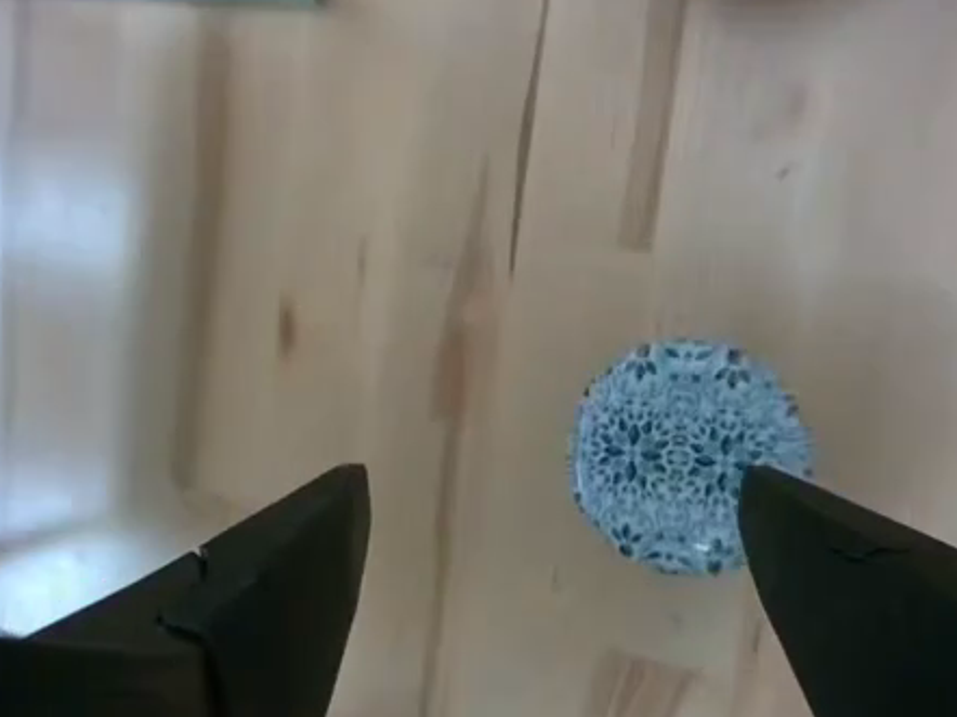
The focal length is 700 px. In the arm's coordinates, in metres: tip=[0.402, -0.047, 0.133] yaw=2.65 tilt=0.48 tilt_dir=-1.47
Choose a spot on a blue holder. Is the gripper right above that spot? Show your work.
Blue holder: pixel (693, 453)
Where the gripper would land: (630, 449)
Offset right in the picture: about 0.020 m
Offset up in the picture: about -0.001 m
Picture right, in the arm's axes = (cos(yaw), sin(yaw)) = (cos(2.65), sin(2.65)) = (-0.882, 0.472)
Picture up, in the arm's axes = (-sin(yaw), cos(yaw)) = (-0.472, -0.882)
Move = offset right * picture right + offset up * picture up = 0.020 * (-0.882, 0.472) + (-0.001) * (-0.472, -0.882) = (-0.017, 0.010) m
Goal = tip + move = (0.402, -0.047) + (-0.017, 0.010) = (0.385, -0.037) m
Distance to move = sqrt((-0.017)^2 + 0.010^2) = 0.01972 m
Lined up (within 0.02 m)? 0.01972 < 0.02, so yes
